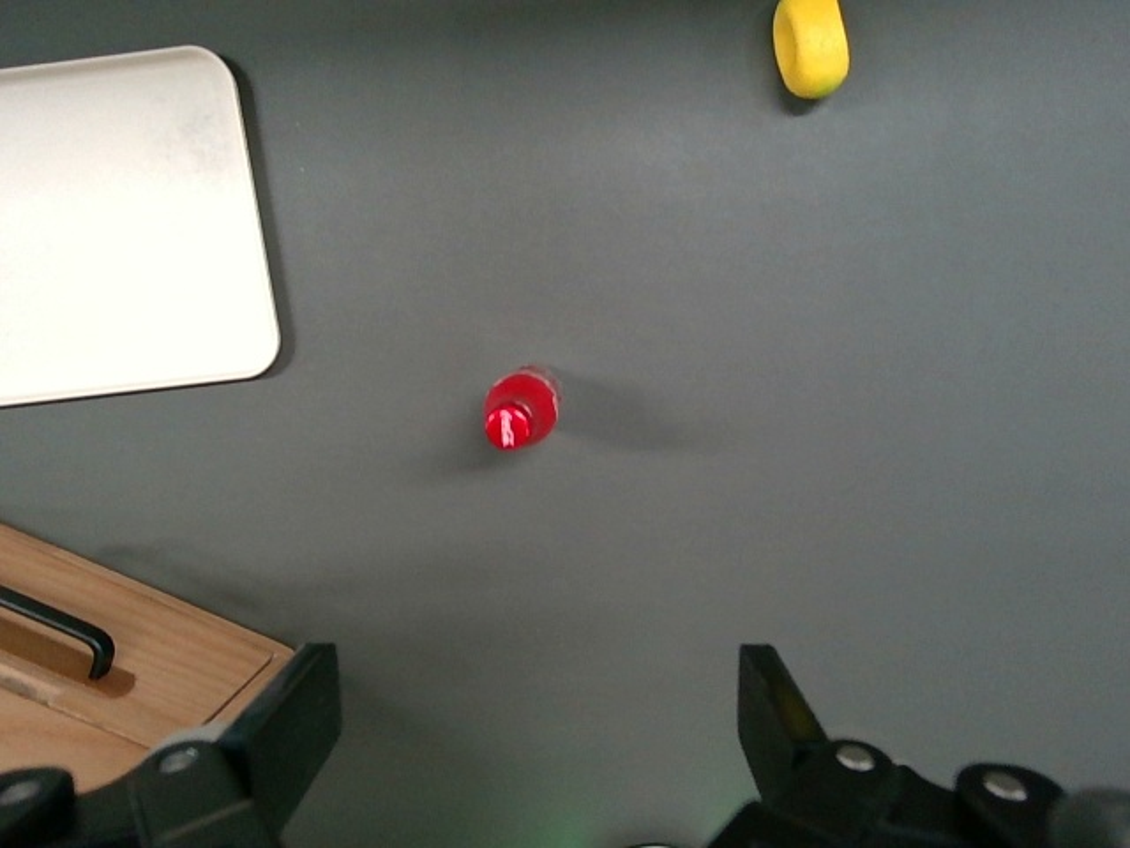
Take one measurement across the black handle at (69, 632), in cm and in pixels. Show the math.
True size ≈ 9.3 cm
Edge pixels: (17, 590), (111, 665)
Size in the image = √((111 − 17)² + (665 − 590)²) = 120 px
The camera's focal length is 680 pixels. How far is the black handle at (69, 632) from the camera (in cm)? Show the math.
Distance from the camera = focal length × true size / size in the image = 680 × 9.3 / 120 = 52.7 cm
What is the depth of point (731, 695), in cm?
63.7
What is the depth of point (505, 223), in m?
0.57
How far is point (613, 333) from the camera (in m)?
0.58
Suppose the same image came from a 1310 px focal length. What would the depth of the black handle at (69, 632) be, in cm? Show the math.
Distance from the camera = focal length × true size / size in the image = 1310 × 9.3 / 120 = 101.5 cm
